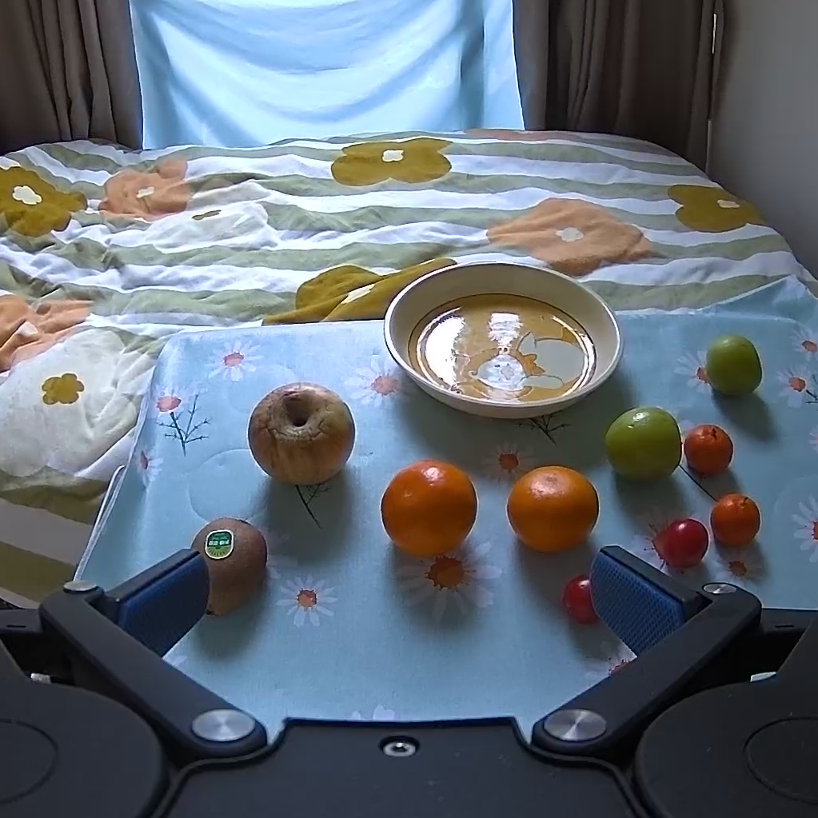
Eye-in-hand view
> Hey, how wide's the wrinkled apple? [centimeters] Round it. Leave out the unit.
7
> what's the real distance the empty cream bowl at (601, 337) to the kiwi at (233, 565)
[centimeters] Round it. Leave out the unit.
35
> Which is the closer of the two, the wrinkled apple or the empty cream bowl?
wrinkled apple
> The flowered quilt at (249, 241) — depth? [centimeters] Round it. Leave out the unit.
105
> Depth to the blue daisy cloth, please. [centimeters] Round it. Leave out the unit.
34
